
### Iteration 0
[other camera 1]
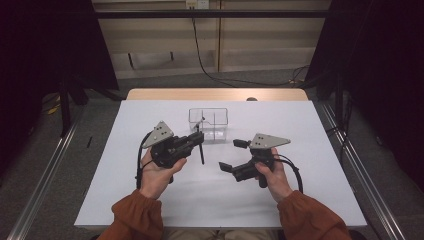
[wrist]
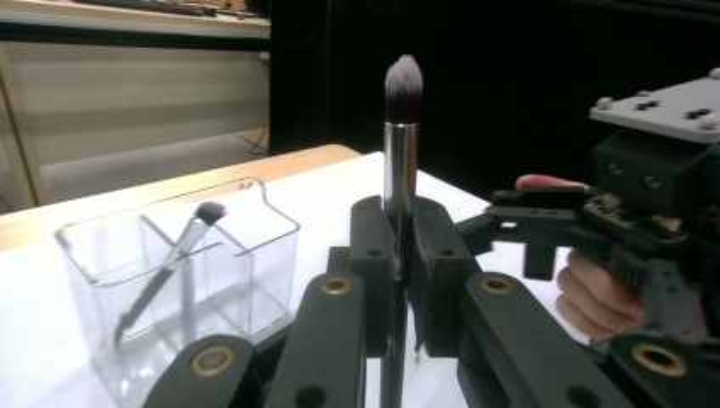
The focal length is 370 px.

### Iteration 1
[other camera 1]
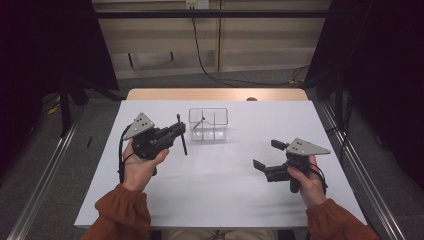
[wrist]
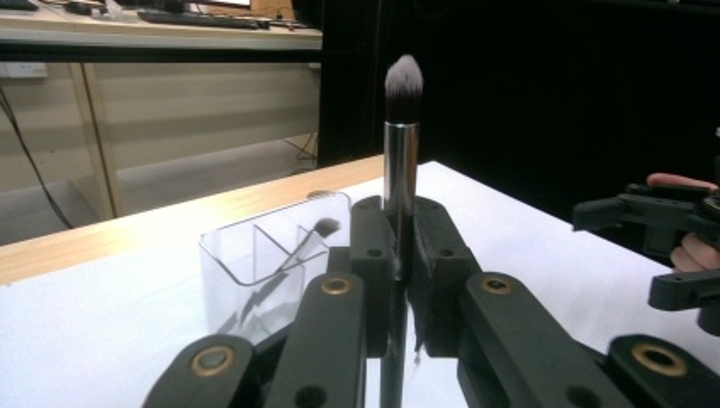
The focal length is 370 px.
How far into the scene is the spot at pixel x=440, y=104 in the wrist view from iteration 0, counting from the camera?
roughly 1224 mm
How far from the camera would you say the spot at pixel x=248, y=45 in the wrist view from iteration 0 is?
roughly 1188 mm
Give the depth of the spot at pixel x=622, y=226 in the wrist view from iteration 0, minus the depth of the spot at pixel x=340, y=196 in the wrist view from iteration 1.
-136 mm
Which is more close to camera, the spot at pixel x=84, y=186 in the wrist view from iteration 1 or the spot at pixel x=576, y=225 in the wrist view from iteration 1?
the spot at pixel x=576, y=225 in the wrist view from iteration 1
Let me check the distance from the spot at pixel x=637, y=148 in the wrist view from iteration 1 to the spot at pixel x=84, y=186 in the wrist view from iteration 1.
roughly 1852 mm
